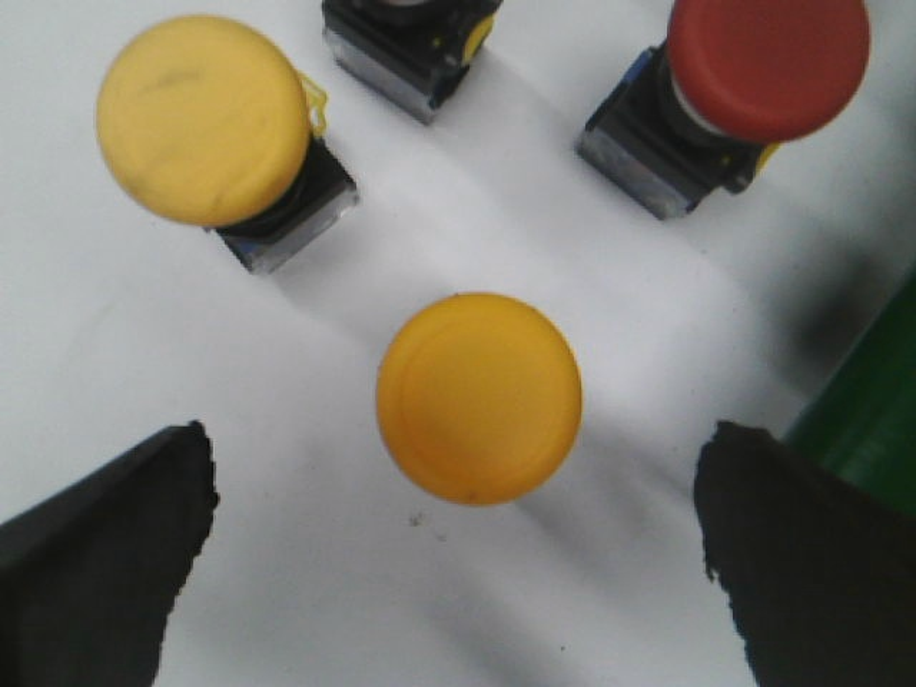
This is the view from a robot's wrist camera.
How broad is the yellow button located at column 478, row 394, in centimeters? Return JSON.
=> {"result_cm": 3.7}
